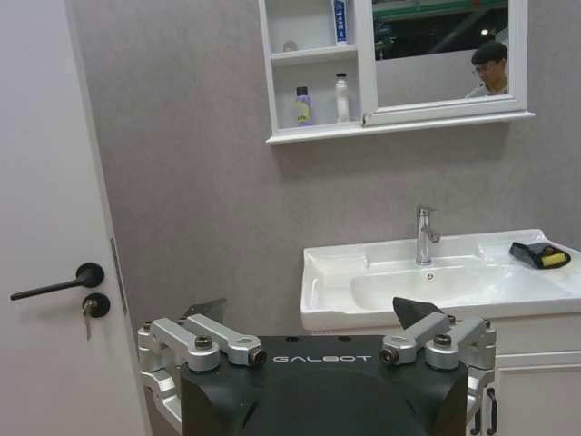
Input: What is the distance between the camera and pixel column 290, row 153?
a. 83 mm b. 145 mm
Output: b
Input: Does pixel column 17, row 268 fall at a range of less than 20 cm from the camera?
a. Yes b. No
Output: a
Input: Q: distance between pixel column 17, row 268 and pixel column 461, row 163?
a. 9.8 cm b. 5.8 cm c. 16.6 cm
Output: c
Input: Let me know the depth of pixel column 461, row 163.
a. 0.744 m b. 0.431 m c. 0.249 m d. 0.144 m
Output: d
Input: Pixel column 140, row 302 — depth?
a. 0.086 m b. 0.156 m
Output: b
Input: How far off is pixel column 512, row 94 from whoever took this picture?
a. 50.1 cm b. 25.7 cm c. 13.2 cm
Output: c
